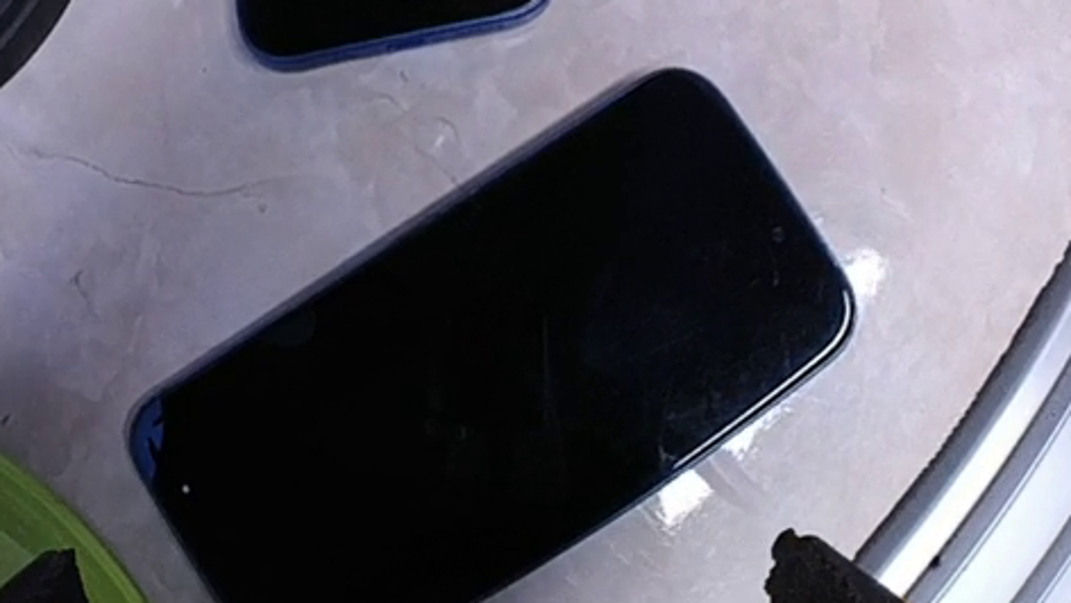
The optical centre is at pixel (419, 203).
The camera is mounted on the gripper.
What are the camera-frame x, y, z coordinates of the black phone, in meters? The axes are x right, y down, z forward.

(0.015, 0.033, 0.155)

